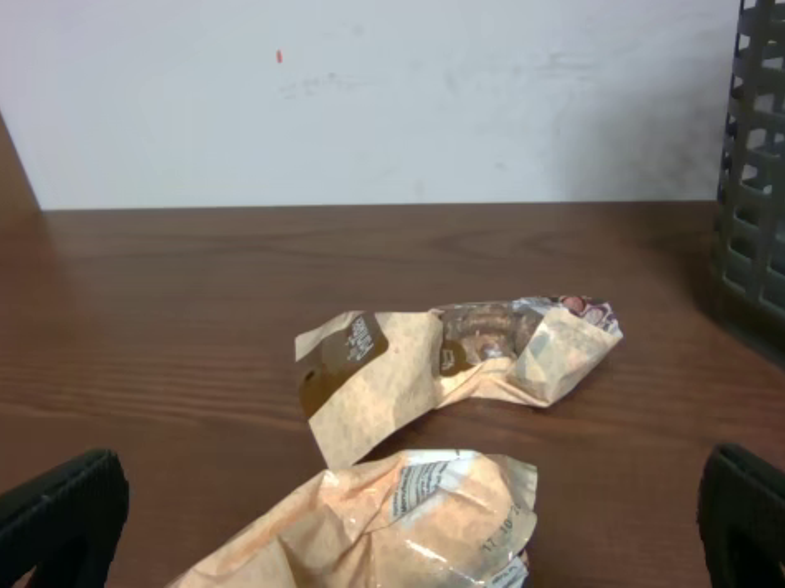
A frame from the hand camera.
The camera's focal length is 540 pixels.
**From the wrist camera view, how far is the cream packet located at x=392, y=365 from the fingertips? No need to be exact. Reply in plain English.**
The gap is 206 mm.

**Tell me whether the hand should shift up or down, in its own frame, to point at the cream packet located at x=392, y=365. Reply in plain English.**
You'd move down.

